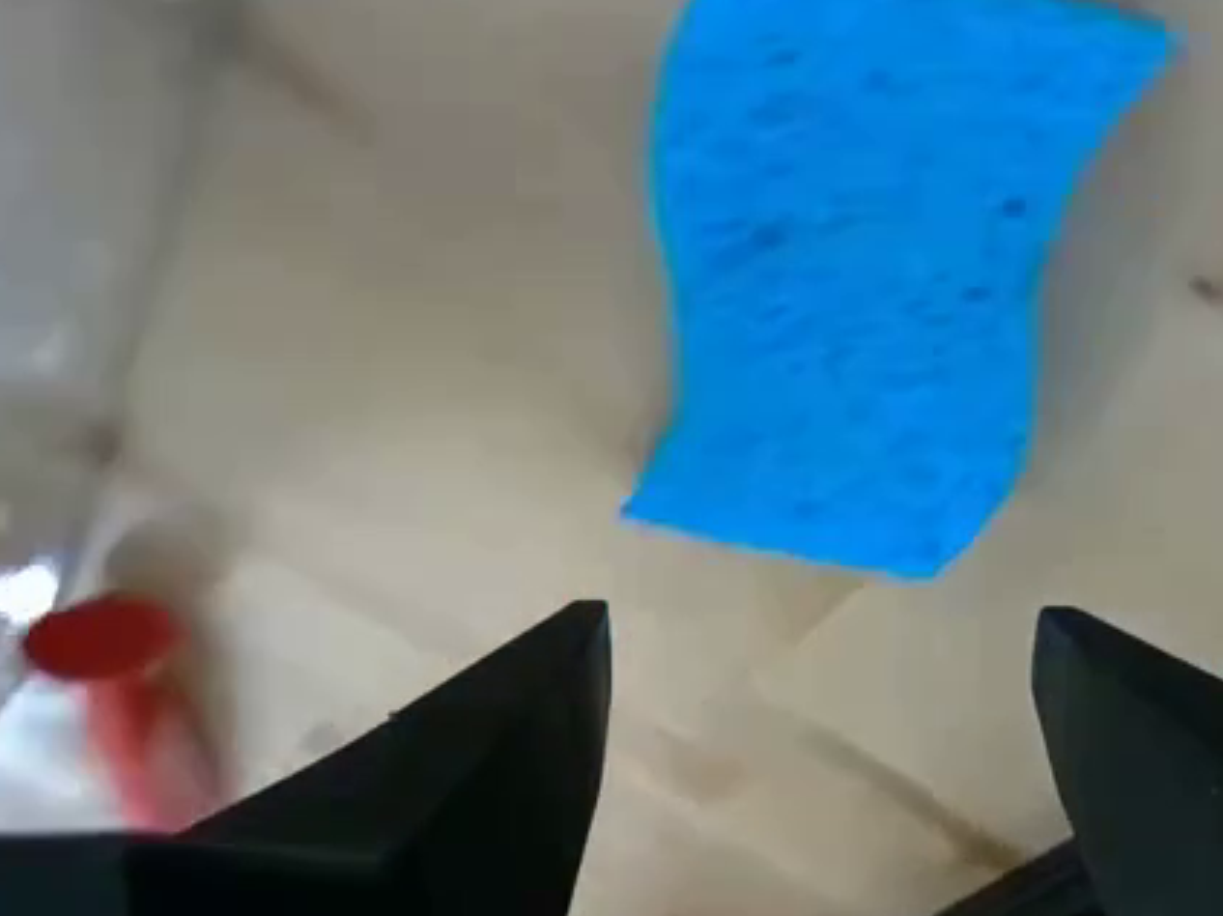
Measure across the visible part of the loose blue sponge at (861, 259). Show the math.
Real span ≈ 6.8 cm
Edge pixels: (651, 202), (1043, 309)
Span in the image = √((1043 − 651)² + (309 − 202)²) = 406 px
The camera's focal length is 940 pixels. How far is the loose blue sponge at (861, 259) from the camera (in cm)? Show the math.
Depth = focal length × real span ÷ span in the image = 940 × 6.8 ÷ 406 = 15.7 cm
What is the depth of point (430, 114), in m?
0.160
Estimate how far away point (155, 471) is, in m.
0.205
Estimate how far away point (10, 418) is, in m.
0.199
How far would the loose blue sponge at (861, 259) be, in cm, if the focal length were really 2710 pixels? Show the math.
Depth = focal length × real span ÷ span in the image = 2710 × 6.8 ÷ 406 = 45.4 cm
